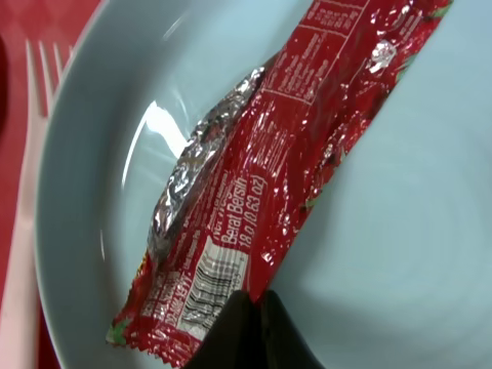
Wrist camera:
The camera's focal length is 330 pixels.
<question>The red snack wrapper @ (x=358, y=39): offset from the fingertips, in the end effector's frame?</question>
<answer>Right 2.8 centimetres, up 6.9 centimetres, forward 2.4 centimetres</answer>
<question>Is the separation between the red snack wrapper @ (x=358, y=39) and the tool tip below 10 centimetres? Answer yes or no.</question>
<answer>Yes</answer>
